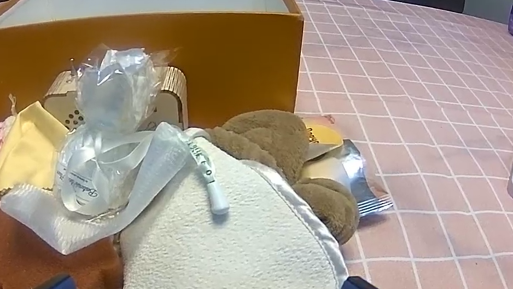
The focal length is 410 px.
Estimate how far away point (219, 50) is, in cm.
30.7
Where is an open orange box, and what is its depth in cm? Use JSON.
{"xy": [216, 51], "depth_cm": 30.8}
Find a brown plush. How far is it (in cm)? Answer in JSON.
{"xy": [270, 140], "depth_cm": 25.9}
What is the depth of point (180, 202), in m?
0.22
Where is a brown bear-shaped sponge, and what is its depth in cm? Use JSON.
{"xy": [19, 255], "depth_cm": 22.5}
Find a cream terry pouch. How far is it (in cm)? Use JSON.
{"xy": [232, 277], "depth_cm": 20.2}
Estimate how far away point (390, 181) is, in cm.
32.0
